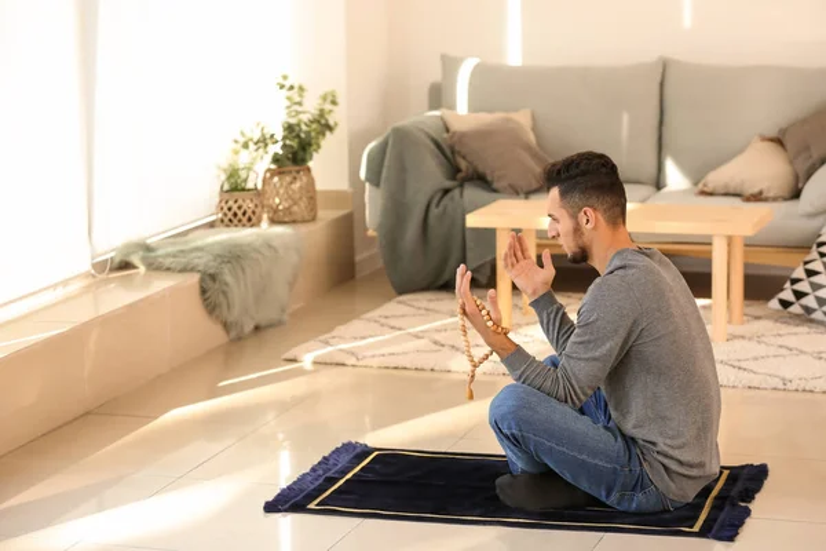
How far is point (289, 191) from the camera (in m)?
6.08
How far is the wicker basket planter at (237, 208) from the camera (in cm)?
587.9
